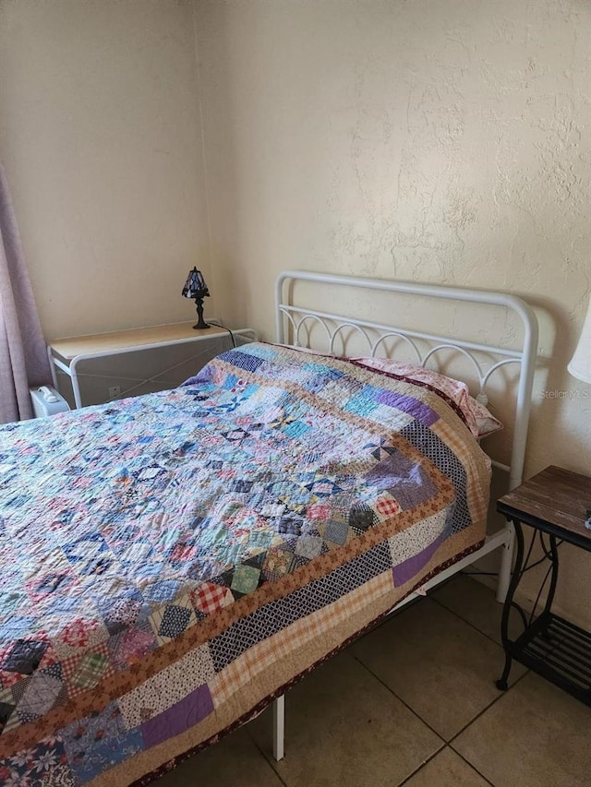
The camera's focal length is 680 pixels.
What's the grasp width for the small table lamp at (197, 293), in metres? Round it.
0.1 meters
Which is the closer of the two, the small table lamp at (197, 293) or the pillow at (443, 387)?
the pillow
